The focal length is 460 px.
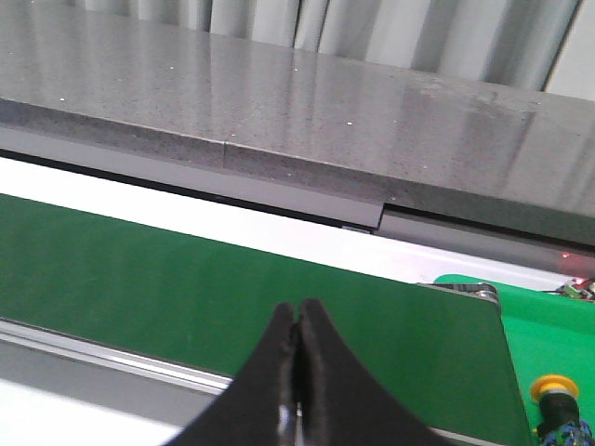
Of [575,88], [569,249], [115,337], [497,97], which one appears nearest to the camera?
[115,337]

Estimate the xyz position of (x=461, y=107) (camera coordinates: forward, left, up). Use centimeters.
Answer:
(87.0, -31.6, 19.8)

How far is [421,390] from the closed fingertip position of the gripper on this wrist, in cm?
25.2

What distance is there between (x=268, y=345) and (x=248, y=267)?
336mm

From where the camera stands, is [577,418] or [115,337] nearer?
[115,337]

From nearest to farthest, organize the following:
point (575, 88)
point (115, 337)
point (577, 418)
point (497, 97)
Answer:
point (115, 337)
point (577, 418)
point (497, 97)
point (575, 88)

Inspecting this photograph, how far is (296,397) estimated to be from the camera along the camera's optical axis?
8.3 cm

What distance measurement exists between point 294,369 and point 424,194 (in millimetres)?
518

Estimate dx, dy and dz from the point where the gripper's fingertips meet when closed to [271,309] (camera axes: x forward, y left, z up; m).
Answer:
(0.264, 0.022, -0.049)

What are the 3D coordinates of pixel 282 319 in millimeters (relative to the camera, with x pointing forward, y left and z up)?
(100, 3, -23)

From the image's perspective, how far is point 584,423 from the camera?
362mm

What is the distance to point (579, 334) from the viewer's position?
502 mm

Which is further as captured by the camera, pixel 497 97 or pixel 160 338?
pixel 497 97

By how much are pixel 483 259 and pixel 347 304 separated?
0.970 ft

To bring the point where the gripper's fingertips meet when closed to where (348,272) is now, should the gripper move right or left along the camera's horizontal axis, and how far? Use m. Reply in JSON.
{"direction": "right", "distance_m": 0.048}

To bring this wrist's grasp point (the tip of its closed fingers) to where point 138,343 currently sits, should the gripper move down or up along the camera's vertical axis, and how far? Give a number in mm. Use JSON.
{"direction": "down", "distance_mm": 63}

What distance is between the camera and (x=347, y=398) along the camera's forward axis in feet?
0.235

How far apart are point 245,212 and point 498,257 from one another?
0.347 m

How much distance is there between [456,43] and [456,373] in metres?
0.930

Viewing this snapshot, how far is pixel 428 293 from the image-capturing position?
16.74 inches

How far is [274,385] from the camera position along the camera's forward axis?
0.076m

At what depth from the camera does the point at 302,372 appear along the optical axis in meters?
0.090

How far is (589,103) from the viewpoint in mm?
1031

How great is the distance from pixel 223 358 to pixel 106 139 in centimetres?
39.9

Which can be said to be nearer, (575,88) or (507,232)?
(507,232)

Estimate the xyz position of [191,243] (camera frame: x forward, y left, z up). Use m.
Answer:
(0.442, 0.099, -0.030)

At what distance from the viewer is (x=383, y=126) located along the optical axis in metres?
0.718
